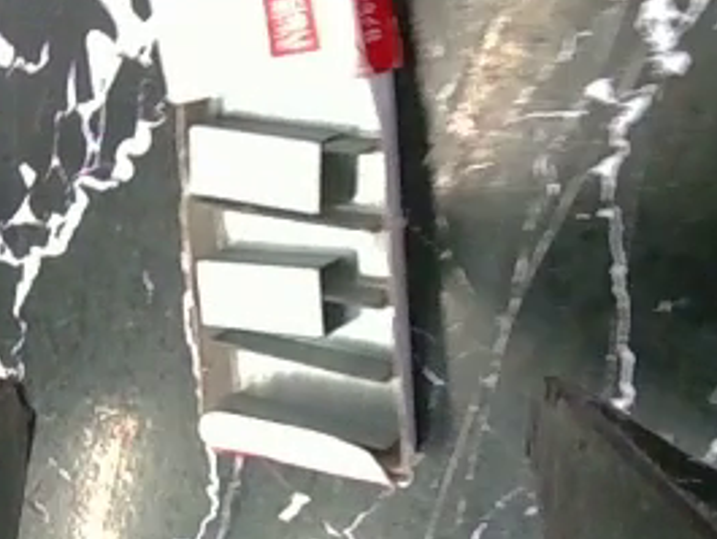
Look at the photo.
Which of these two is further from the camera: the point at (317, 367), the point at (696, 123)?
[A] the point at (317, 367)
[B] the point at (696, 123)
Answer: A
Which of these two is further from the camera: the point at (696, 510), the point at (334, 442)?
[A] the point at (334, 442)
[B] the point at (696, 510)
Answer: A
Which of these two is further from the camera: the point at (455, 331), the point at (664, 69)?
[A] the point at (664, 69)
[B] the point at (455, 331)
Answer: B
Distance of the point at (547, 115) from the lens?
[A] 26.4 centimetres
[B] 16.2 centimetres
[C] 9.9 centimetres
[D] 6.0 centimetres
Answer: B
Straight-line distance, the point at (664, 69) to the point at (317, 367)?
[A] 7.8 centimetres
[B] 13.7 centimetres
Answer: A
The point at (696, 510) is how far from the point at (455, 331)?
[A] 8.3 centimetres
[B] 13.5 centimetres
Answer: A
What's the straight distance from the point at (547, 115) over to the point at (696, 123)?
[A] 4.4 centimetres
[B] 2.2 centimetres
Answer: B
